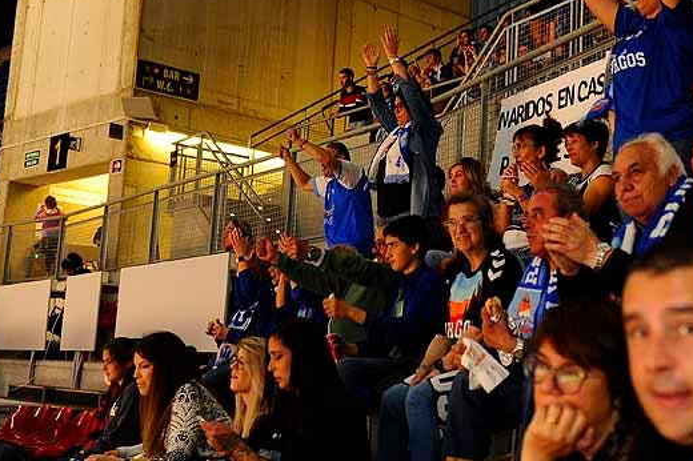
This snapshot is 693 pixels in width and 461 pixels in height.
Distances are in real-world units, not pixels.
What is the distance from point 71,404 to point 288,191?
2306 millimetres

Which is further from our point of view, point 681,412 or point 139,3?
point 139,3

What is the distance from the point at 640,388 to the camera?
160 centimetres

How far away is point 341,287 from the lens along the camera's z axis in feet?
18.1

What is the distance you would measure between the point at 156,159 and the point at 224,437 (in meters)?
10.5

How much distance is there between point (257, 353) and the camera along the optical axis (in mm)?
4626

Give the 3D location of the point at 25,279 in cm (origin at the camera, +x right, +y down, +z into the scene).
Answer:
(-344, 51, 1229)

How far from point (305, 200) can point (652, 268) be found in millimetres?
7281

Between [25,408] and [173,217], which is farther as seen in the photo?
[173,217]

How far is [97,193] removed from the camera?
1631 centimetres

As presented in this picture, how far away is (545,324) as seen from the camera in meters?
2.27

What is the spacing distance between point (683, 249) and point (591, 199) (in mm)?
2958

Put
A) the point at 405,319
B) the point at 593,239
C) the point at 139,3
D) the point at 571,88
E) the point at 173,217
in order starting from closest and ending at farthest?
1. the point at 593,239
2. the point at 405,319
3. the point at 571,88
4. the point at 173,217
5. the point at 139,3

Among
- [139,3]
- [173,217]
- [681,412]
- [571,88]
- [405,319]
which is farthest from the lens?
[139,3]

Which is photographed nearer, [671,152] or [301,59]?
[671,152]

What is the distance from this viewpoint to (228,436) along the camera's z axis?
4.07 meters

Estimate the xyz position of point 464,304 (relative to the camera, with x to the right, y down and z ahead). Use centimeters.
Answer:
(47, 30, 444)

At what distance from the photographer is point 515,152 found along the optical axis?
5.06m

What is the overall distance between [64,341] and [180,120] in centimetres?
498

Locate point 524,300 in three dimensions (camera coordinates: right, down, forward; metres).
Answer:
(0.60, 0.24, 3.72)

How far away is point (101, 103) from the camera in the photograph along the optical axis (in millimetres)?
14370

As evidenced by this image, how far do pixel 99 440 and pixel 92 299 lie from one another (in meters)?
3.90

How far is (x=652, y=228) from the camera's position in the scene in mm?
3187
